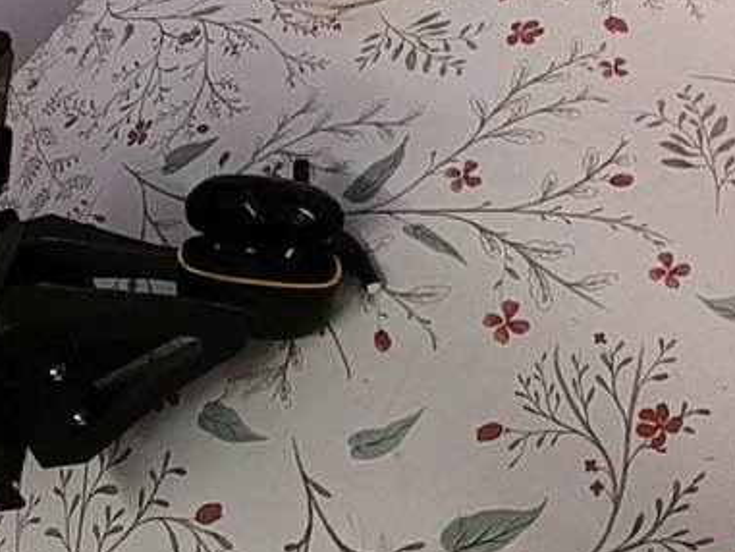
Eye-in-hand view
Depth-wise, the point at (x=203, y=508) exceeds the point at (x=708, y=537) by 2.5 inches.
Depth-wise, the point at (x=377, y=74) exceeds the point at (x=641, y=55) by 2.0 inches.
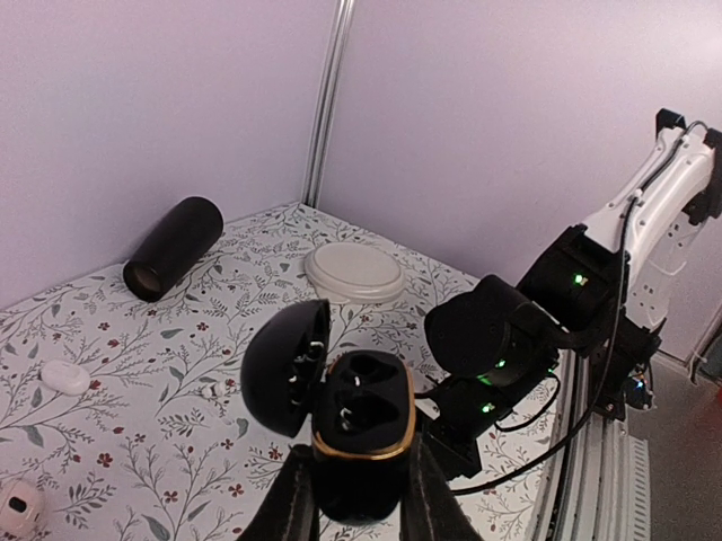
Depth-wise, the point at (x=621, y=60) exceeds the point at (x=508, y=316) by 12.1 inches.
Depth-wise, the point at (x=346, y=324) exceeds the point at (x=244, y=444) by 8.5 inches.
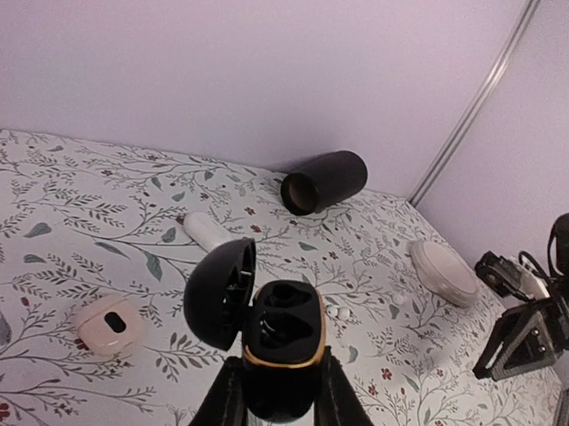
Depth-wise, the point at (x=312, y=153) exceeds the point at (x=175, y=411) by 17.6 inches.
Depth-wise, the point at (x=460, y=166) exceeds the point at (x=133, y=323) by 23.7 inches.
